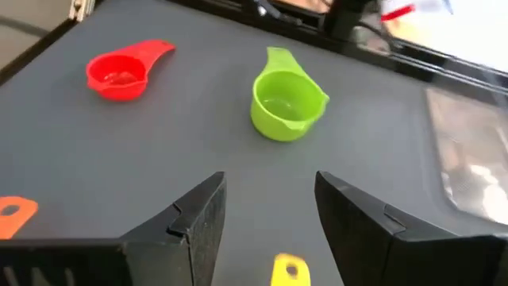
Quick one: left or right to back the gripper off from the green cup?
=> Left.
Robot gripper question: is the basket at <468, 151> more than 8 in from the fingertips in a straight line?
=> Yes.
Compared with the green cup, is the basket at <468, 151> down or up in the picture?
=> Down.
